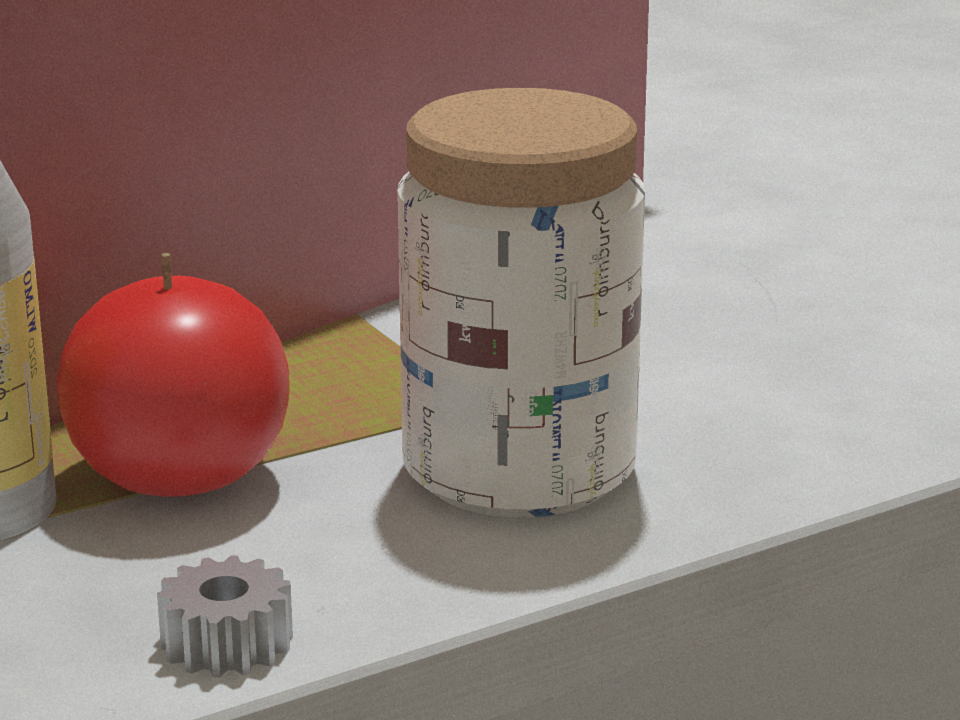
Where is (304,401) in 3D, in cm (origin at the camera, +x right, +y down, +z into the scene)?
(-5.6, 1.3, 67.7)

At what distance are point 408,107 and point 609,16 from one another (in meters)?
0.103

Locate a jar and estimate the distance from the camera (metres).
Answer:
(520, 299), 0.573 metres

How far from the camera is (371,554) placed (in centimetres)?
58.8

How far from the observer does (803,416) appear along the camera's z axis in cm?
66.8

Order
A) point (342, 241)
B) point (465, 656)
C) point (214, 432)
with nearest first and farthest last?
point (465, 656), point (214, 432), point (342, 241)

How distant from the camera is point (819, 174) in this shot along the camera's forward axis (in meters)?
0.878

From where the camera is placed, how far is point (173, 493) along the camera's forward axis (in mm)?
603

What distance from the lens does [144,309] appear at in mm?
592

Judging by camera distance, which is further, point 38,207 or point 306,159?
point 306,159

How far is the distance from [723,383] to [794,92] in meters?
0.327

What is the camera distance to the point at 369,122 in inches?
28.30

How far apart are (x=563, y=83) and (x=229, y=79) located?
0.158 m

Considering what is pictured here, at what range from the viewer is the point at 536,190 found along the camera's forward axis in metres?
0.563

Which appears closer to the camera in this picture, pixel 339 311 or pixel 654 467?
pixel 654 467

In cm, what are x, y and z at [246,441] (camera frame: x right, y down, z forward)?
(-6.6, 2.3, 59.7)

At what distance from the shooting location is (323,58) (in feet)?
2.282

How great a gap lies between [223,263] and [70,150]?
0.075 metres
